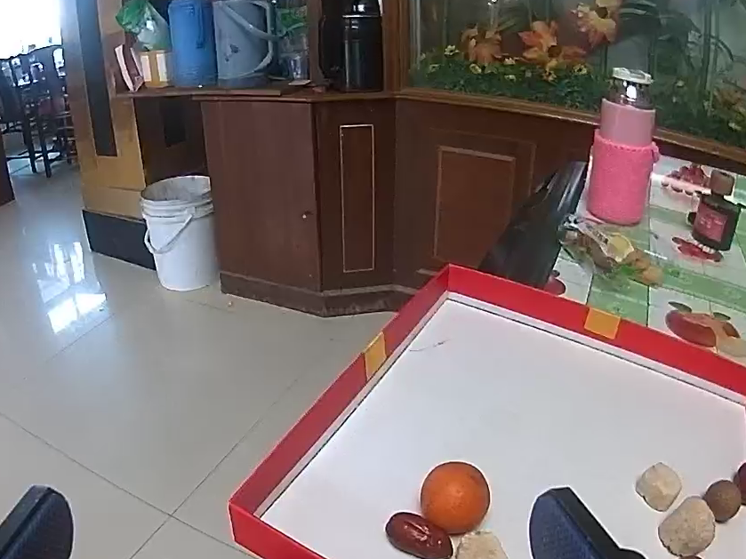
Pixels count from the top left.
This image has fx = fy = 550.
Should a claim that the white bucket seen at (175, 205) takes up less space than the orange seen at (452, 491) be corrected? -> Yes.
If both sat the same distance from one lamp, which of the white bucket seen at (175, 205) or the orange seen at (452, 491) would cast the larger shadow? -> The white bucket.
